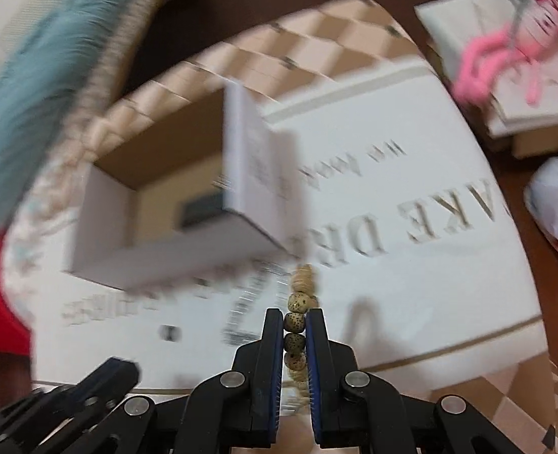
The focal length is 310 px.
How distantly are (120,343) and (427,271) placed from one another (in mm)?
275

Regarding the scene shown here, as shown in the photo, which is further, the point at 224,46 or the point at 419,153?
the point at 224,46

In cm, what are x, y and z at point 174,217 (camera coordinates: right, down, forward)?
(-9.8, -0.9, 28.2)

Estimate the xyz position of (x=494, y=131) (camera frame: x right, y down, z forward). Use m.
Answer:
(0.391, -0.179, 0.452)

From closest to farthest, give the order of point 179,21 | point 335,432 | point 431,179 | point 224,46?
1. point 335,432
2. point 431,179
3. point 224,46
4. point 179,21

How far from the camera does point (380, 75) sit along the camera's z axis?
0.255 m

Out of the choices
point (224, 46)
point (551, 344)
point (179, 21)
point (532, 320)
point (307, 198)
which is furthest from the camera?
point (179, 21)

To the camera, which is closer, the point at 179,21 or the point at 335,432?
the point at 335,432

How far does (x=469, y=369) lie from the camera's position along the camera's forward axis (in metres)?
0.149

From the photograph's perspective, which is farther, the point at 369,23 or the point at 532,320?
the point at 369,23

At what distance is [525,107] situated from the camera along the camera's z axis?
0.412m

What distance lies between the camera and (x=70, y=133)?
1.680 feet

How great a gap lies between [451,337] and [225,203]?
0.535 ft

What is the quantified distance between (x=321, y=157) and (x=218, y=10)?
168.5 centimetres

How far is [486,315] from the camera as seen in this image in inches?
6.17

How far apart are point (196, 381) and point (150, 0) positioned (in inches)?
50.32

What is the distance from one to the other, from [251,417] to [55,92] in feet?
2.220

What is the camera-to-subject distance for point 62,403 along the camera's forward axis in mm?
131

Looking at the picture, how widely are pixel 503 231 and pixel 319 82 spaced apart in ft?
0.689

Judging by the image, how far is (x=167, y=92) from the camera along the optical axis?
0.381 metres

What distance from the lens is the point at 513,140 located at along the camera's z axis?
18.62 inches

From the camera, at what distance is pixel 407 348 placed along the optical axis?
170mm

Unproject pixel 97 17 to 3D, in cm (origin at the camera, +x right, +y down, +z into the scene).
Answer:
(-49.0, -55.9, 58.7)
